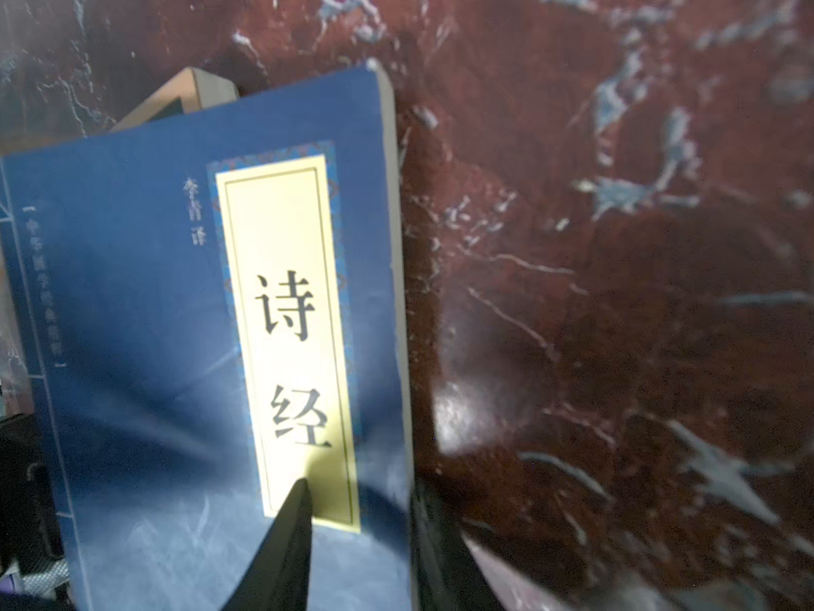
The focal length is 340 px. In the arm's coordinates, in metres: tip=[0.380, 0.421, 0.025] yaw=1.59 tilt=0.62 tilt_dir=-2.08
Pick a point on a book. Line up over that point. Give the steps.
Book: at (201, 240)
Spot straight below the gripper: (361, 496)
Offset right in the picture ≈ -0.041 m
Offset up in the picture ≈ 0.066 m
Picture right, in the arm's axes = (cos(yaw), sin(yaw)) = (cos(1.59), sin(1.59)) = (-0.019, 1.000)
Picture up, in the arm's axes = (-sin(yaw), cos(yaw)) = (-1.000, -0.019)
Move = offset right × picture right + offset up × picture up = -0.041 × (-0.019, 1.000) + 0.066 × (-1.000, -0.019) = (-0.065, -0.042) m
Goal = tip + move = (0.380, 0.421) + (-0.065, -0.042) = (0.315, 0.379) m
Length of the move = √((-0.065)² + (-0.042)²) = 0.077 m
Lined up to begin with (within 0.02 m)? 0.077 ≥ 0.02, so no
